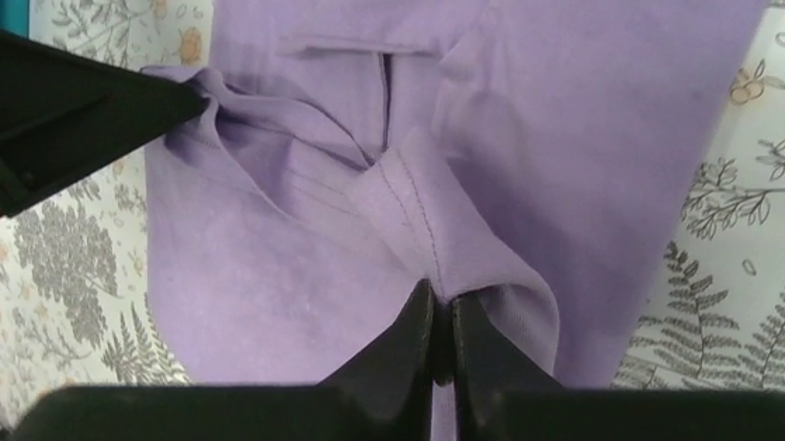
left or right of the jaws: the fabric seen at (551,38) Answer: Right
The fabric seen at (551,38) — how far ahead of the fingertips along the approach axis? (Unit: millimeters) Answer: 80 millimeters
